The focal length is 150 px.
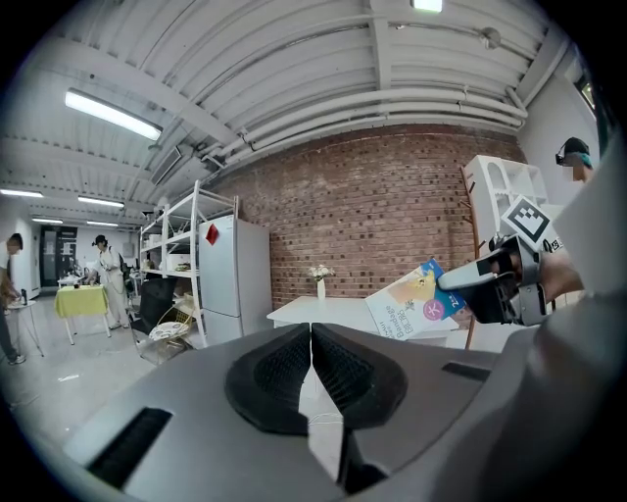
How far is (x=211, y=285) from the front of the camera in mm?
1231

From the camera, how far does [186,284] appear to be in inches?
82.79

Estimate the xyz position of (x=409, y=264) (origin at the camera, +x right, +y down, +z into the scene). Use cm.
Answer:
(91.9, 11.8, 123.8)

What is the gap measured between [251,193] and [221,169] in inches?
29.14

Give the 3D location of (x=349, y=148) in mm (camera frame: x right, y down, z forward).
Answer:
(425, -1163, 1452)

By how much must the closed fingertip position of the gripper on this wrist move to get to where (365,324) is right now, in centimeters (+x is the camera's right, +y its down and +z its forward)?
(33.0, 39.8, 73.2)

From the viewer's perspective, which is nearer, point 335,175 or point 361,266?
point 361,266

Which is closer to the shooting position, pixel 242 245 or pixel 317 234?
pixel 242 245

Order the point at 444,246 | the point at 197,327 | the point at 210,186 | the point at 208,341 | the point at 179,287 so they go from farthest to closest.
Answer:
the point at 210,186, the point at 179,287, the point at 197,327, the point at 208,341, the point at 444,246

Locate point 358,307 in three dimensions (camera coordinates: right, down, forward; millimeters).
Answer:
(382, 458, 1149)

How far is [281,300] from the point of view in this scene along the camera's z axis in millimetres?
1683

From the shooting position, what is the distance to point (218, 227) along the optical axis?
1.195 metres

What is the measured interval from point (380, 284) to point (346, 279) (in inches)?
13.16

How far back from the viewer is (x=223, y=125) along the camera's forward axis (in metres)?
1.473

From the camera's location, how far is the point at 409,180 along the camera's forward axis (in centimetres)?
124.5

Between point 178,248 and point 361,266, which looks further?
point 178,248

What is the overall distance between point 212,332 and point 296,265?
115.5 centimetres

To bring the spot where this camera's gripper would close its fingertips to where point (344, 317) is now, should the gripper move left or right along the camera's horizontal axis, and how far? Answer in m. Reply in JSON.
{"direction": "right", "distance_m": 0.221}

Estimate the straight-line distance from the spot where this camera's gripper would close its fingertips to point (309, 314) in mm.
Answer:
1049

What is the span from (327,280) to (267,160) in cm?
177.7

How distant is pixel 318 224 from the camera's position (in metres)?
1.545

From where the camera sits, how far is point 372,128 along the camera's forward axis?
135.9 centimetres

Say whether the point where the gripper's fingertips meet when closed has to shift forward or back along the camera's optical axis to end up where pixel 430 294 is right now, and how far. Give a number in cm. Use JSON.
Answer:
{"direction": "forward", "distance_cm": 6.5}

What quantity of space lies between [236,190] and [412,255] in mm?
2412

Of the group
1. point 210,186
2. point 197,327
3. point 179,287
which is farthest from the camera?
point 210,186

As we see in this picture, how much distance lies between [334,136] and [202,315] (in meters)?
2.532

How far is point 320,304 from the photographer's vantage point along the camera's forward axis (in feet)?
4.221
